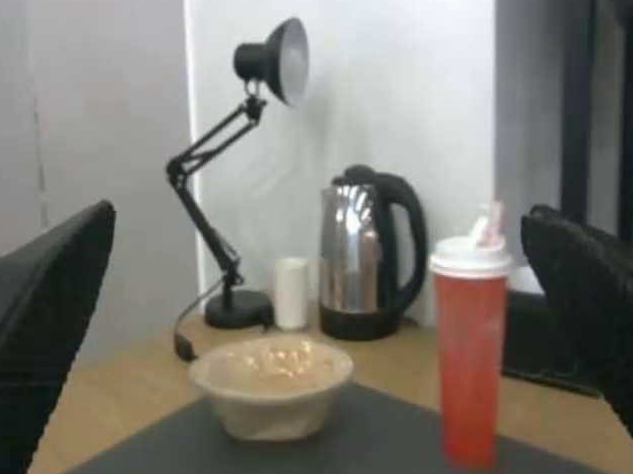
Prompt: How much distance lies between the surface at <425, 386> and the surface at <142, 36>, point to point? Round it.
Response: 3 ft

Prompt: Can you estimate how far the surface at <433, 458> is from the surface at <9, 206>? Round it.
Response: 3 ft

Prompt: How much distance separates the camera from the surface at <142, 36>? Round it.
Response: 4 ft

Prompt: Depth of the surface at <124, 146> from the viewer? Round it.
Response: 4 ft

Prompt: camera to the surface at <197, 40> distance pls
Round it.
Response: 4 ft

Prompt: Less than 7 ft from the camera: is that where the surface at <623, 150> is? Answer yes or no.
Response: Yes

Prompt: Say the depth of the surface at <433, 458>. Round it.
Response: 2 ft

